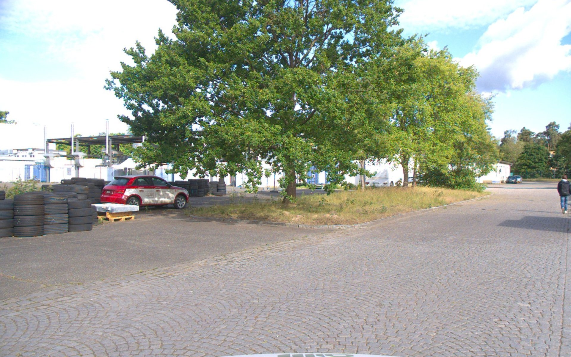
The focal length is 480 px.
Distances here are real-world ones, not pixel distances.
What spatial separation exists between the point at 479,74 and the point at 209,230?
25.7 metres

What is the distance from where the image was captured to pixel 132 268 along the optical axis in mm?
7896

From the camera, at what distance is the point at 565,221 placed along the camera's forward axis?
54.6ft

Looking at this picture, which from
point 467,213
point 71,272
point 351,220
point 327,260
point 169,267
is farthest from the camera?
point 467,213

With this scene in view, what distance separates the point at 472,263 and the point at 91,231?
964cm

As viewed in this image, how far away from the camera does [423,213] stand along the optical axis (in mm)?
21450

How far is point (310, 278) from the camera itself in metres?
7.32

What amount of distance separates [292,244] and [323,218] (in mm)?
4483

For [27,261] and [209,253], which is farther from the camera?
[209,253]

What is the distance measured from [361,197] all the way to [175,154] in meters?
10.8

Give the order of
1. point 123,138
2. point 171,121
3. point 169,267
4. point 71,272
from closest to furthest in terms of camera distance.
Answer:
1. point 71,272
2. point 169,267
3. point 171,121
4. point 123,138

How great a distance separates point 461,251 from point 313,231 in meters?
4.94

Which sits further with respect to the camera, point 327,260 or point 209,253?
point 209,253

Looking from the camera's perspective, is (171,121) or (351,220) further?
(351,220)

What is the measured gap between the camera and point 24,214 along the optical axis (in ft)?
39.2

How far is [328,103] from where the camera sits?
1376 cm

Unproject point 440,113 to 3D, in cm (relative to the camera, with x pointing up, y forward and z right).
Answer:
(391, 3161, 988)

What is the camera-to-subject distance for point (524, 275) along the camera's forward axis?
7.48m

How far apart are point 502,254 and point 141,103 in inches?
452

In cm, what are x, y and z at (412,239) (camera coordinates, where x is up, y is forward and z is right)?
(-153, 1202, 308)

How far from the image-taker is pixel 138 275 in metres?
7.51

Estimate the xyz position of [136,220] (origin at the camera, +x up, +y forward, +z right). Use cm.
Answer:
(-148, 1649, -527)

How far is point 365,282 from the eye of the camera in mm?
7081
